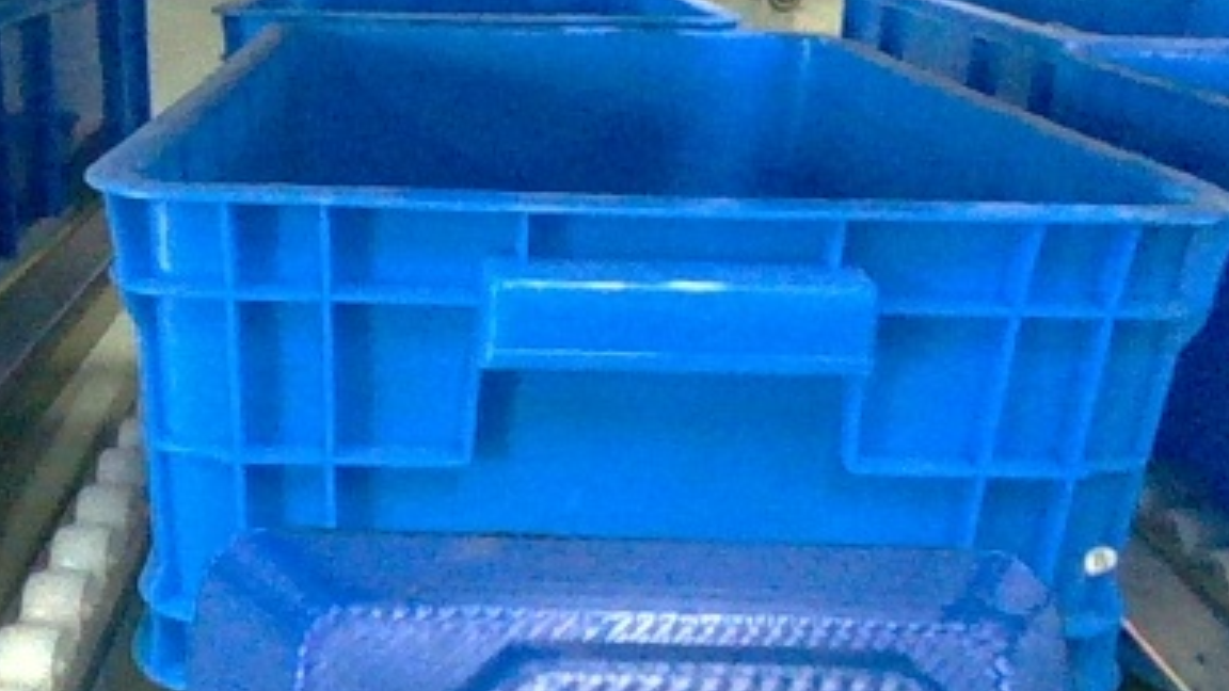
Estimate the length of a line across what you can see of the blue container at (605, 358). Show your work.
Actual size ~ 29.3 cm
Edges: (141, 349), (1169, 371)
Apparent size = sqrt((1169 - 141)**2 + (371 - 349)**2) = 1028 px
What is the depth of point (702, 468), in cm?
37.2
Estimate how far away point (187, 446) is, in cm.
36.8
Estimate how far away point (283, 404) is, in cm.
36.3
